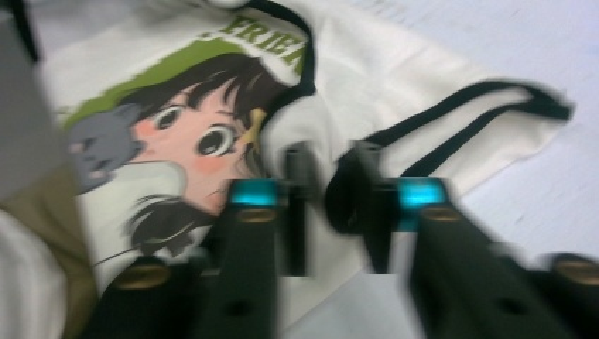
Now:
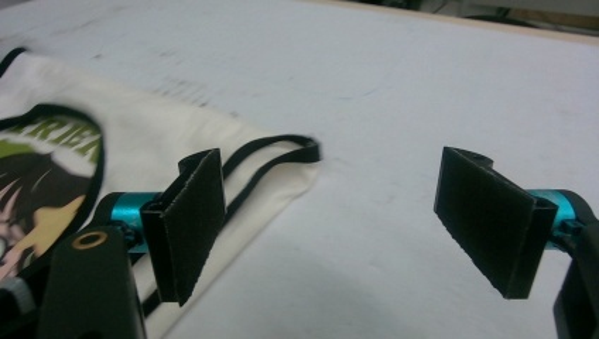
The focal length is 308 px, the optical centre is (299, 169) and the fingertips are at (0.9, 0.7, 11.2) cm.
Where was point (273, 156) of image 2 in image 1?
[502, 103]
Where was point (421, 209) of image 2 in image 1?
out of view
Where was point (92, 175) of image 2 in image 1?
[294, 86]
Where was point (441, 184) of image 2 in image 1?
out of view
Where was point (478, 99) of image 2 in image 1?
out of view
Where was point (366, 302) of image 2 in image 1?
out of view
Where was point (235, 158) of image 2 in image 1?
[457, 98]
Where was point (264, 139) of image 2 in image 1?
[502, 81]
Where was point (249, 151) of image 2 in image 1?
[479, 92]
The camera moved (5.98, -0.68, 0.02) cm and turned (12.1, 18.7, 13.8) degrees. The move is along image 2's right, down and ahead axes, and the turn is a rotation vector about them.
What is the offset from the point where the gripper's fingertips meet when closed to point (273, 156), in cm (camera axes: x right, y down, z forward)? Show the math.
Match in image 1: (502, 103)
Lens distortion: small
Without the rotation = (502, 103) rotated by (-12.1, -18.7, -13.8) degrees = (366, 145)
Parallax in x = 366 - 273 = 93 px
Pixels from centre = 366 - 299 = 67 px
Depth = (focal length × move right - pixels from centre × move ahead) / parallax = (308 × 5.98 - 67 × 0.02) / 93 = (1841.84 - 1.34) / 93 = 1840.5 / 93 = 19.8 cm
Right of the camera = (x - centre x) × depth / focal length = (273 - 299) × 19.8 / 308 = -1.7 cm
Down from the camera = (y - centre y) × depth / focal length = (156 - 169) × 19.8 / 308 = -0.8 cm
Offset = (right, down, depth) - fingertips = (-1.7, -0.8, 19.8) - (0.9, 0.7, 11.2) = (-2.6, -1.5, 8.6) cm
Between the fingers? no
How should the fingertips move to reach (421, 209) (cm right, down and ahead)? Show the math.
Match in image 1: out of view, so can't triangulate
Estimated depth ≈ 17.1 cm
Right of the camera = (x - centre x) × depth / focal length = (421 - 299) × 17.1 / 308 = 6.8 cm
Down from the camera = (y - centre y) × depth / focal length = (209 - 169) × 17.1 / 308 = 2.2 cm
Offset = (right, down, depth) - fingertips = (6.8, 2.2, 17.1) - (0.9, 0.7, 11.2) = (5.9, 1.5, 5.9) cm
Between the fingers? no
